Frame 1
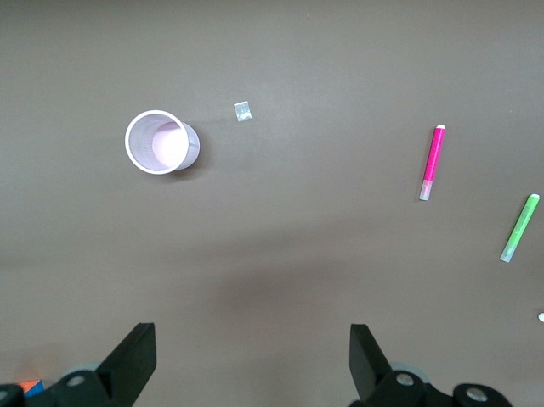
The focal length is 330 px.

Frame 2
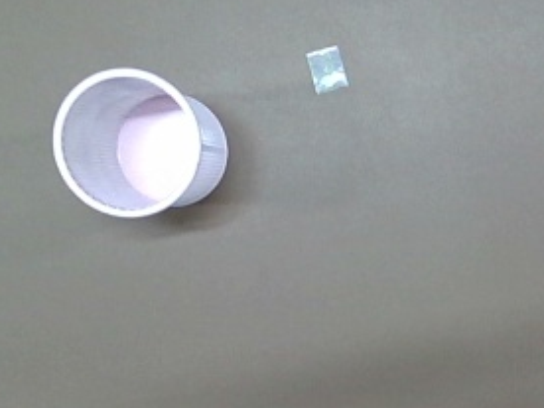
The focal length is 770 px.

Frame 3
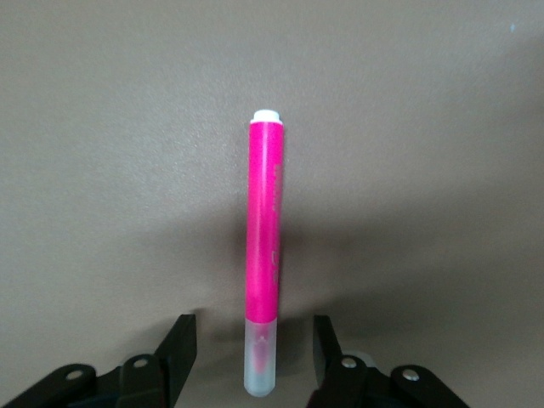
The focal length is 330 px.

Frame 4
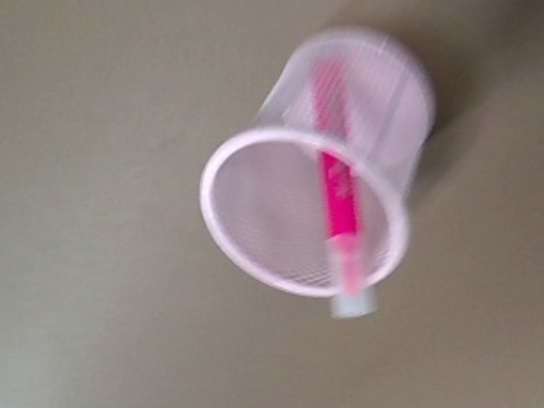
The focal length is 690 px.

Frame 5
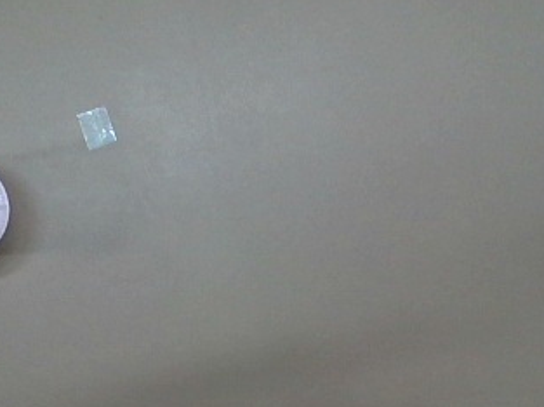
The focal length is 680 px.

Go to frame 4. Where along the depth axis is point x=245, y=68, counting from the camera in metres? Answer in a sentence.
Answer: The camera is separated from point x=245, y=68 by 0.370 metres.
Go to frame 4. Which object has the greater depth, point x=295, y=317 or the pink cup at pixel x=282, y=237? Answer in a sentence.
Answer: Between the pink cup at pixel x=282, y=237 and point x=295, y=317, the one that lies farther from the camera is point x=295, y=317.
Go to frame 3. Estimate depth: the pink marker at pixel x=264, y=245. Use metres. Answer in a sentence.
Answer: From the lens, the pink marker at pixel x=264, y=245 is about 0.144 metres away.
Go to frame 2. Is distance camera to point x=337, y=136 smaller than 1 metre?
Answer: Yep
